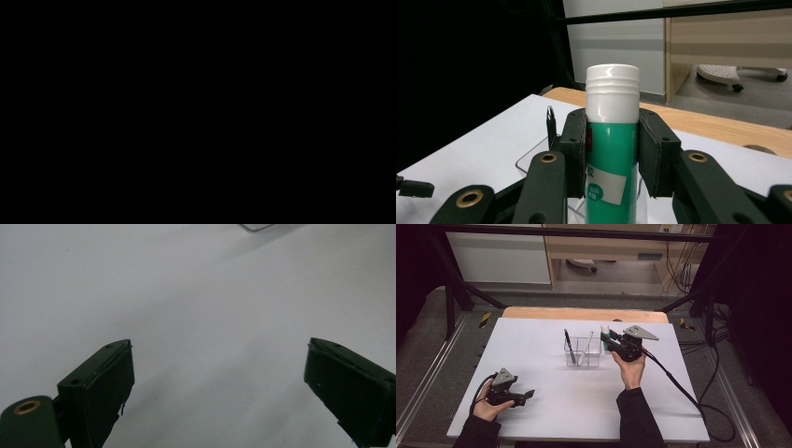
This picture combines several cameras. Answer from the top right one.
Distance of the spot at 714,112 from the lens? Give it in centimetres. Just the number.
139
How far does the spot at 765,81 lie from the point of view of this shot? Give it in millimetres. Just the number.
1591
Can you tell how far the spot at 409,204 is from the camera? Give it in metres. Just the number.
0.34
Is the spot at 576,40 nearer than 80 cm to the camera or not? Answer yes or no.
no
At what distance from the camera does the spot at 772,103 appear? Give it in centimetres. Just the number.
135
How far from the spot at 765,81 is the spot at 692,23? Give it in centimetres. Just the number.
92
